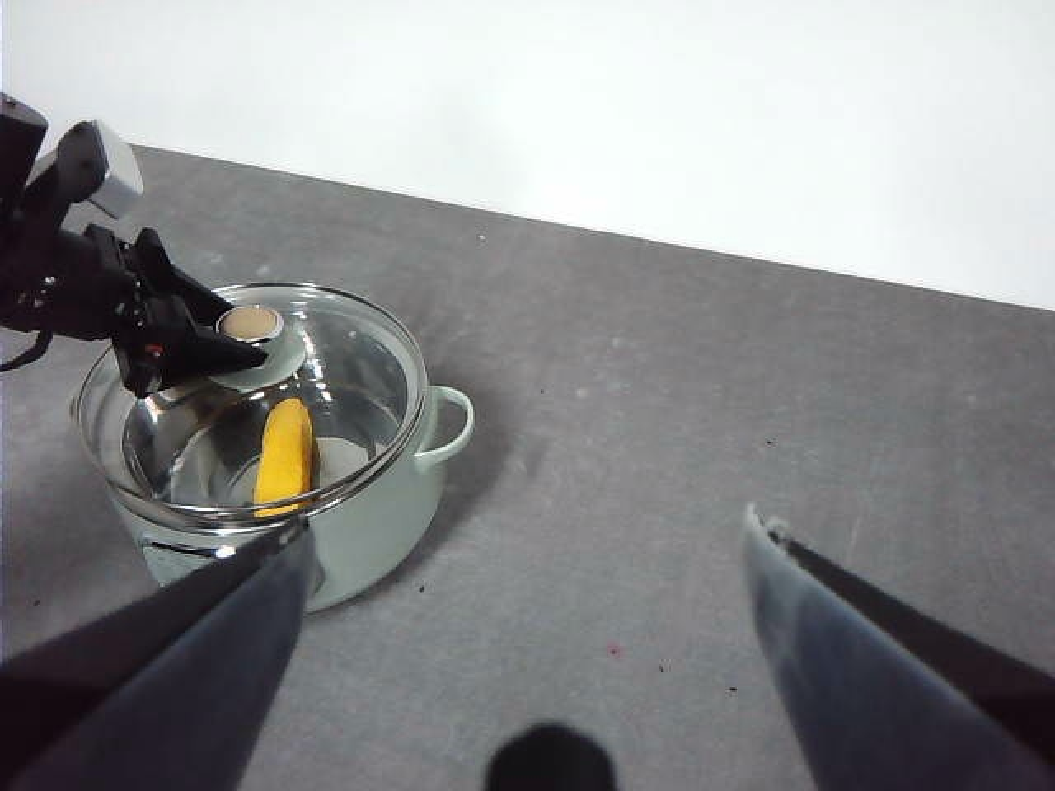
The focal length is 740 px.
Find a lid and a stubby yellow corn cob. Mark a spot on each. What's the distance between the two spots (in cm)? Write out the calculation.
Lid: at (182, 445), depth ≈ 60.5 cm
Stubby yellow corn cob: at (284, 477), depth ≈ 55.4 cm
Gap in the image plane ≈ 10.2 cm
Depth gap = 60.5 - 55.4 = 5.1 cm
Straight-line distance = sqrt(gap in the image plane^2 + depth gap^2) = sqrt(10.2^2 + 5.1^2) = 11.4 cm
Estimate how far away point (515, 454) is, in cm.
68.5
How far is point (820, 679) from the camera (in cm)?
10.6
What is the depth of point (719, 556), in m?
0.617
